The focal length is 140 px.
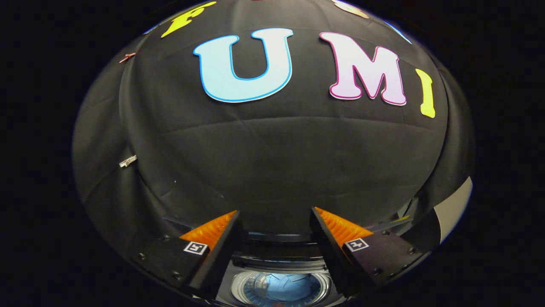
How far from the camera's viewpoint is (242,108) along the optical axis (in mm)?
392

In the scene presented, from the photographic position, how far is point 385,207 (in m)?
0.637

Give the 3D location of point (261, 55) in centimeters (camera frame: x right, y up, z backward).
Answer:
(-4.4, 35.1, -30.0)

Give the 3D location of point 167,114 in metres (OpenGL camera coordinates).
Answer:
(-0.412, 0.193, -0.379)

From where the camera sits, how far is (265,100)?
0.381m

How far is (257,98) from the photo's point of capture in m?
0.377

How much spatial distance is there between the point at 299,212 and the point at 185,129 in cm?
64.5

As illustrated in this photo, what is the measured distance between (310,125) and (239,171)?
0.318 m

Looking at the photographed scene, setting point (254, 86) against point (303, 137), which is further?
point (303, 137)

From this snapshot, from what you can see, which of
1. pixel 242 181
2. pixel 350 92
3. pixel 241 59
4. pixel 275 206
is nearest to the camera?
pixel 241 59

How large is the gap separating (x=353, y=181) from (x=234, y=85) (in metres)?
0.616

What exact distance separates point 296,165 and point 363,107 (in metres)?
0.339

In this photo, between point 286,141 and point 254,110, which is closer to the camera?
point 254,110

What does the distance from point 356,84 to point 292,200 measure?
0.582 meters

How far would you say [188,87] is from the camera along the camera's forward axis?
33.7cm

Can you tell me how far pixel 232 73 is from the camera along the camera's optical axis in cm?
32.8

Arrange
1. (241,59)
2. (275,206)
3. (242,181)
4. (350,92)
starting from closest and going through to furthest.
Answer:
(241,59)
(350,92)
(242,181)
(275,206)

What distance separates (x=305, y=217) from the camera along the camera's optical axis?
2.157 feet

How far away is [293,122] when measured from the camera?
41.7 cm

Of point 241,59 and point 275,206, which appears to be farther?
point 275,206

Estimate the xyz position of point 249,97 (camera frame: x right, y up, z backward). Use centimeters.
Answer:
(-8.0, 21.1, -37.4)

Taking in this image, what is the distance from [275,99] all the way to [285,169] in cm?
27.7

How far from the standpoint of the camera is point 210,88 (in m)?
0.348
